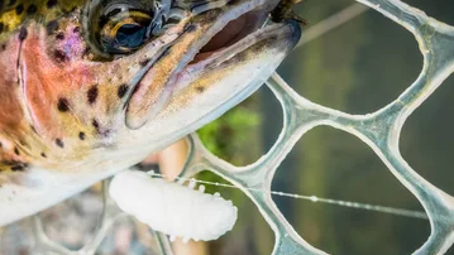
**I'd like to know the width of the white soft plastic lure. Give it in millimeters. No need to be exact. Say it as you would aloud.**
twelve millimetres

